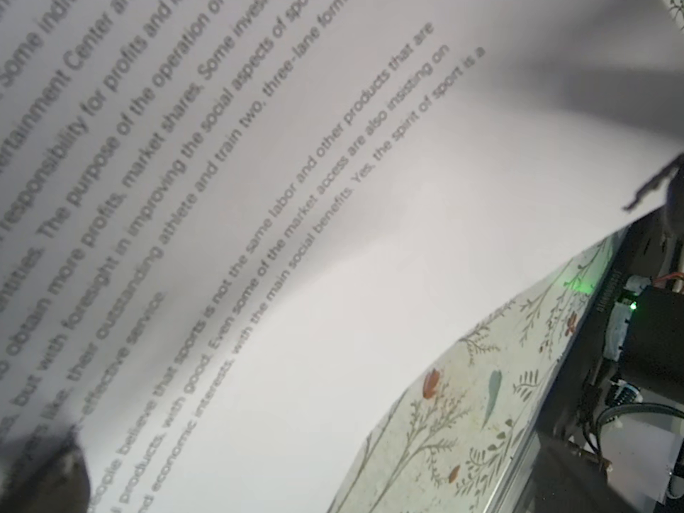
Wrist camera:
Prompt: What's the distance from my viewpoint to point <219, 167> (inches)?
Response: 3.9 in.

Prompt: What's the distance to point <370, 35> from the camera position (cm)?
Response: 10.5 cm.

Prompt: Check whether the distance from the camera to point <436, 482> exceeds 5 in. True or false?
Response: True.

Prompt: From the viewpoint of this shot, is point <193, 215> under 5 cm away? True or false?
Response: False.

